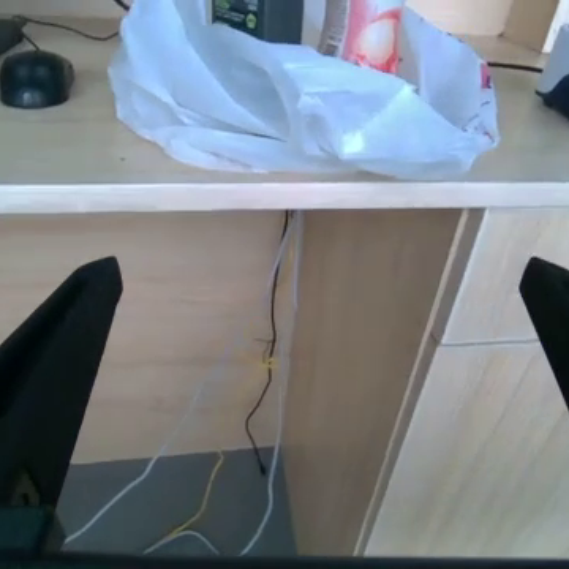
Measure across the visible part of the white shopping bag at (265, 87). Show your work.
Physical span: about 29.6 cm
Edge pixels: (110, 81), (496, 98)
Span in the image = sqrt((496 - 110)^2 + (98 - 81)^2) = 386 px
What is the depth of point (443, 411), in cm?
48.7
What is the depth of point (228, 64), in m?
0.285
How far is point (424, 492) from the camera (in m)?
0.563
